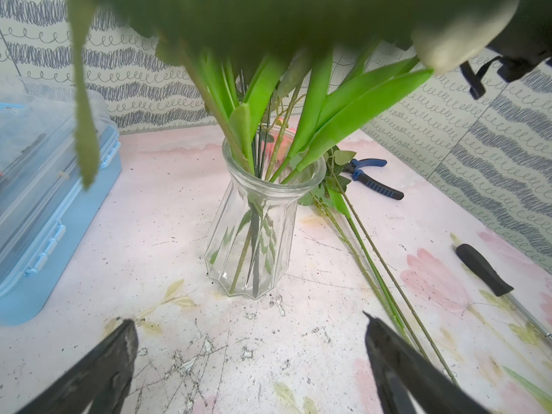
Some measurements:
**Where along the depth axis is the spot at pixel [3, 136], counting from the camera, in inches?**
8.8 in

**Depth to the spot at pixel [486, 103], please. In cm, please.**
55.2 cm

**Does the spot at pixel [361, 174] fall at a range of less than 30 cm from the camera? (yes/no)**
no

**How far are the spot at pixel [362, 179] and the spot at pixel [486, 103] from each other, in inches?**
12.3 in

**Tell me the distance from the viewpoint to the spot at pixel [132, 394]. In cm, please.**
20.9 cm

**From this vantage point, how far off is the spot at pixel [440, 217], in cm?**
52.7 cm

